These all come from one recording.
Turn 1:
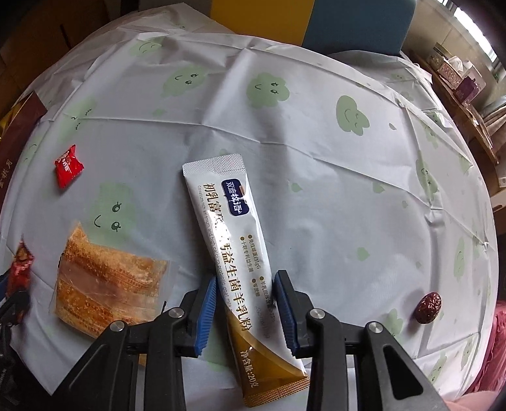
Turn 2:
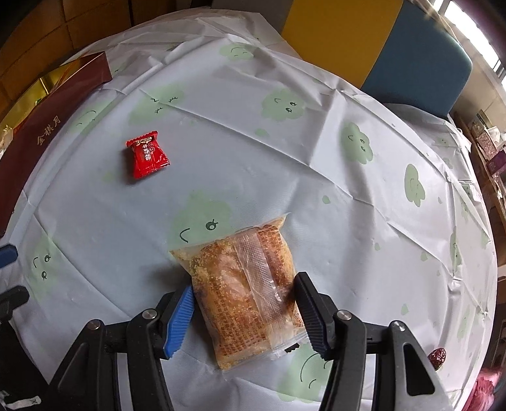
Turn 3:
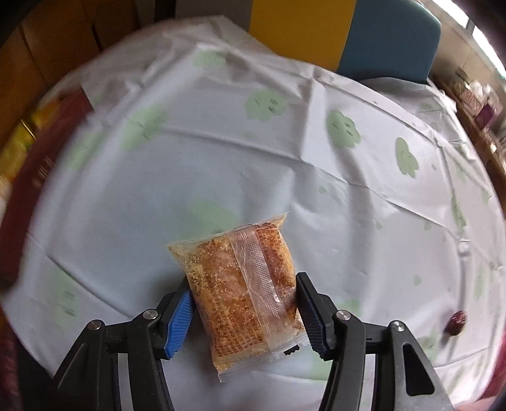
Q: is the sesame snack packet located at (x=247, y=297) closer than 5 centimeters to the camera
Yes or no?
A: no
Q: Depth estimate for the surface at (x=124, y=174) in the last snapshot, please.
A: Looks like 15.0 centimeters.
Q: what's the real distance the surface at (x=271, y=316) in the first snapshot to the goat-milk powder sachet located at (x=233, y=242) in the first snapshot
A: Best guess: 4.8 centimeters.
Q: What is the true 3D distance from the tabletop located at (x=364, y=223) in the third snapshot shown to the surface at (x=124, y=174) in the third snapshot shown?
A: Looks like 21.2 centimeters.
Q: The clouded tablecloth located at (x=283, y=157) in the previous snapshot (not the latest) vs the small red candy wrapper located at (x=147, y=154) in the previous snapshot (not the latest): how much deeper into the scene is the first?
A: Just about 3.1 centimeters.
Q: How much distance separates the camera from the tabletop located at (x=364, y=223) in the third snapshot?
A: Close to 14.9 centimeters.
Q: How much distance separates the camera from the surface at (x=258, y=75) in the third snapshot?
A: Depth: 22.0 centimeters.
